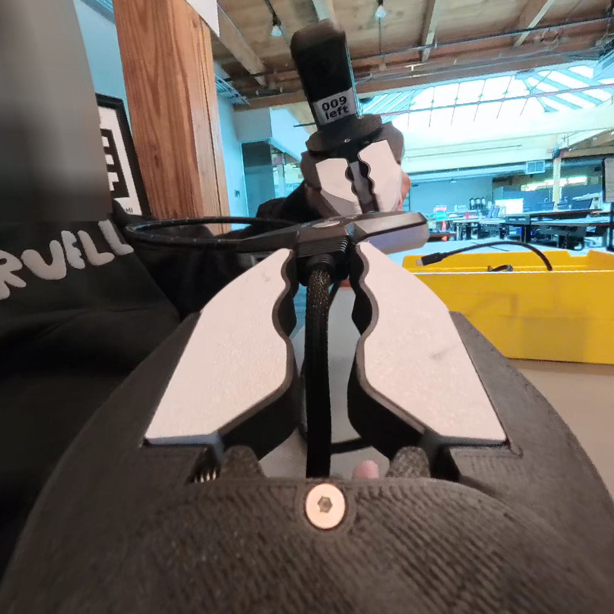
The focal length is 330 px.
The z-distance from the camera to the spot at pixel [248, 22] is 384.7 cm.
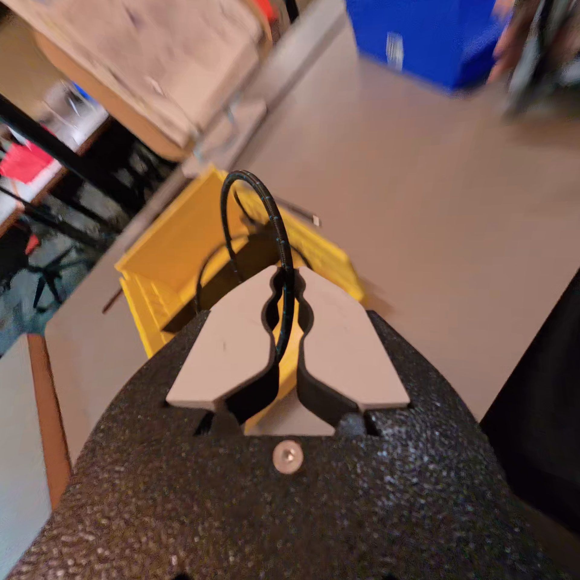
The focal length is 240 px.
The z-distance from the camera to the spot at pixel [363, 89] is 45.0 cm.
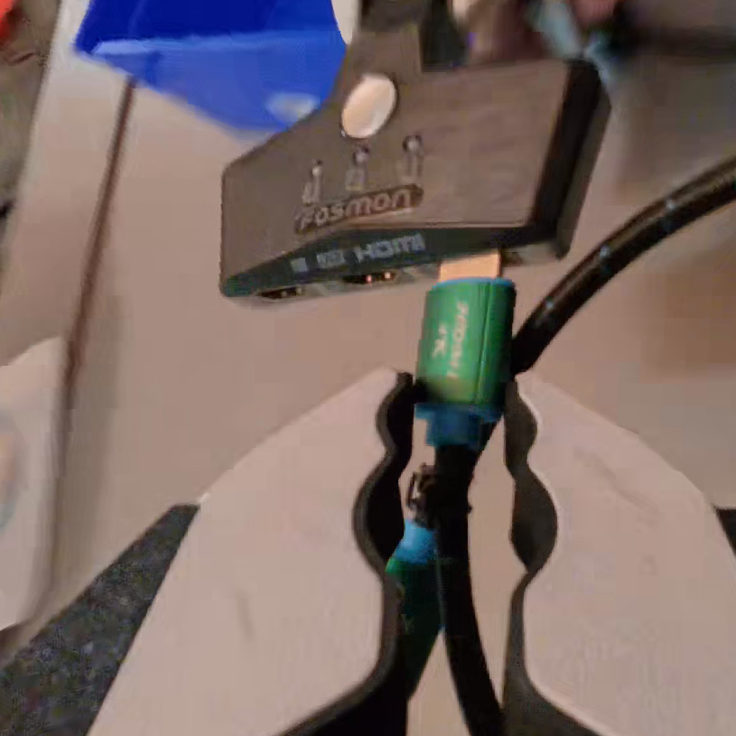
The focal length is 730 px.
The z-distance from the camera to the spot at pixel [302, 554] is 8.5 cm.
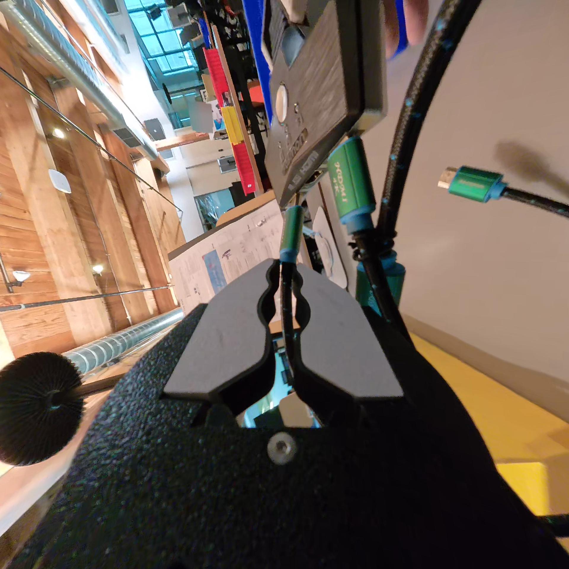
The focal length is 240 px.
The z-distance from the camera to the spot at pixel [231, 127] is 185.9 cm.
